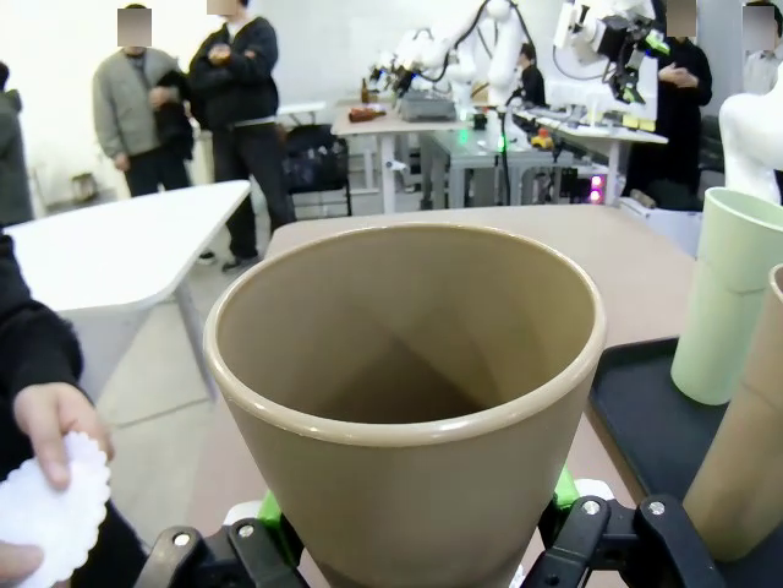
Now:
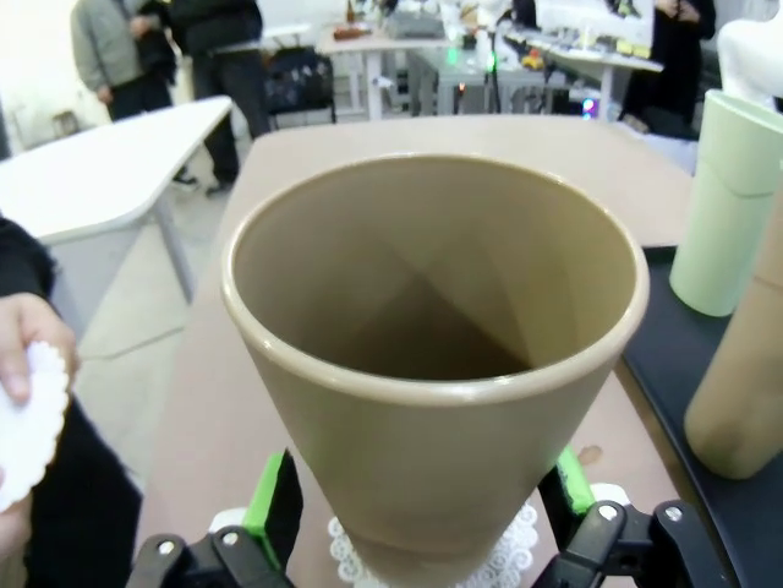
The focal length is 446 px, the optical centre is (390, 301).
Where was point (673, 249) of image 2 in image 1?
[675, 341]
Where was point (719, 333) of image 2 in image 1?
[718, 422]
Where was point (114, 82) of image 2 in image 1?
[132, 151]
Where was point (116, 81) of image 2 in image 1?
[134, 150]
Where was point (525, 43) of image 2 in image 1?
[534, 121]
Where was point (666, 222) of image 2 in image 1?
[669, 310]
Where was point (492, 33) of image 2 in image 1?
[502, 113]
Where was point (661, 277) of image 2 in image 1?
[662, 371]
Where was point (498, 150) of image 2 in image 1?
hidden
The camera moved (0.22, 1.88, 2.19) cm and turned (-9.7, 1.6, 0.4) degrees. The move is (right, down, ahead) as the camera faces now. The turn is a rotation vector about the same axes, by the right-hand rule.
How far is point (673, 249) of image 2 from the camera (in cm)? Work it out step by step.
Same point in image 1: (675, 341)
Lens distortion: too large to triangulate
Depth by eye: about 33.8 cm
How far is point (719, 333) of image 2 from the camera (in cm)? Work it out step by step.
Same point in image 1: (718, 422)
Lens distortion: too large to triangulate
Depth by eye: about 27.0 cm
